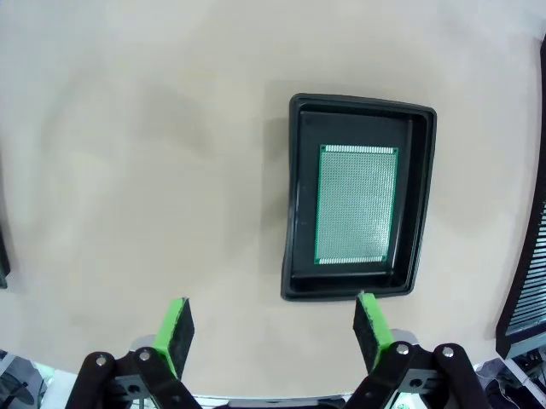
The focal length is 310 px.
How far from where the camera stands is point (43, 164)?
10.48 inches

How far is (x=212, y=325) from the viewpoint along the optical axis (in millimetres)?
326

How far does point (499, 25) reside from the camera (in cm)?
24.7

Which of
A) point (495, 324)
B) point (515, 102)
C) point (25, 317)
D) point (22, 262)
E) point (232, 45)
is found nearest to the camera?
point (232, 45)

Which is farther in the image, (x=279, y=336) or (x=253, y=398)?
(x=253, y=398)

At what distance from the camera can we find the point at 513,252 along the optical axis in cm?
32.7

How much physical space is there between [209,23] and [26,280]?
383 millimetres

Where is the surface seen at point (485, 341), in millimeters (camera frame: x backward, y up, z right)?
(-368, -210, 333)

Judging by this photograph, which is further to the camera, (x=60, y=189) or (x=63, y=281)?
(x=63, y=281)

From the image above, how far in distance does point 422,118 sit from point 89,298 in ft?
1.355

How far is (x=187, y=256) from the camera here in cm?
30.2

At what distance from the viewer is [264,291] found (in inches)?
12.48

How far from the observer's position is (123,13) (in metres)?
0.233

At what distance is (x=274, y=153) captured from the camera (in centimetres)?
28.0

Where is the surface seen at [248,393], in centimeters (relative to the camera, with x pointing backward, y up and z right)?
(-35.9, -24.9, -3.4)

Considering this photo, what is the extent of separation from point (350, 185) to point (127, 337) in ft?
1.039

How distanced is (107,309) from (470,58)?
50.8 centimetres

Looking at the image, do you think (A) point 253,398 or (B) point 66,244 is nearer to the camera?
(B) point 66,244

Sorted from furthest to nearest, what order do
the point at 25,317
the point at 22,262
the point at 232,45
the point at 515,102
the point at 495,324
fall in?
1. the point at 495,324
2. the point at 25,317
3. the point at 22,262
4. the point at 515,102
5. the point at 232,45

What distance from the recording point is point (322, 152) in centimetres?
28.1

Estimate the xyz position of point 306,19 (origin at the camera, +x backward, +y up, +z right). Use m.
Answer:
(-0.247, 0.176, 0.030)

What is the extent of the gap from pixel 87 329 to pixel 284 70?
0.383m

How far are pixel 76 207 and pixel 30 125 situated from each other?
0.364 ft
